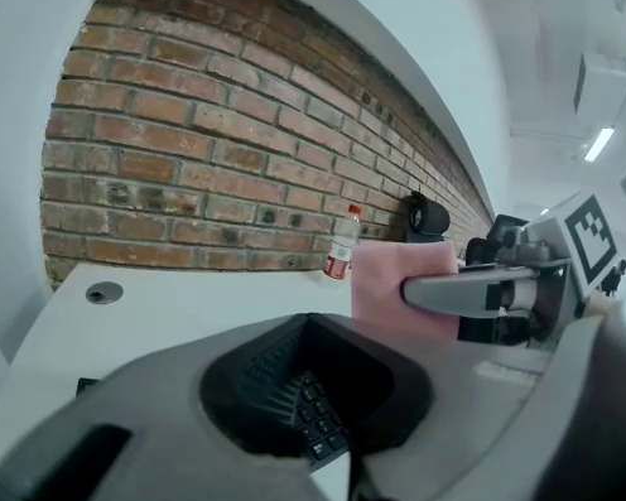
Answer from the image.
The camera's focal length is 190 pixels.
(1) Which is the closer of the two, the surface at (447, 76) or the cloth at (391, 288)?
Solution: The cloth at (391, 288).
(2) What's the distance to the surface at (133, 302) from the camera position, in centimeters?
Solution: 24.3 cm.
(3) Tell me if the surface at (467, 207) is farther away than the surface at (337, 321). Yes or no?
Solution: Yes.
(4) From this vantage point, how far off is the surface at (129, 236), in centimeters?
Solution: 28.9 cm.
